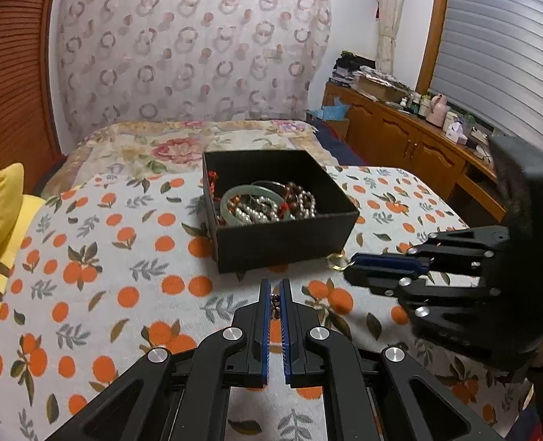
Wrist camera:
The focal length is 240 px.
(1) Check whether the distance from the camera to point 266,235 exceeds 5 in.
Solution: yes
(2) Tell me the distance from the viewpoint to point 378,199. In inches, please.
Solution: Maybe 13.5 in.
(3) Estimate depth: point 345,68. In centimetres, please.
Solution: The camera is 179.8 cm from point 345,68.
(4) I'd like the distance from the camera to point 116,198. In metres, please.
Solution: It's roughly 0.265 m from the lens.
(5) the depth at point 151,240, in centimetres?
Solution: Roughly 22.3 cm.
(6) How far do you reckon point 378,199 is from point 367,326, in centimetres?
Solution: Somewhere around 21.9 cm.
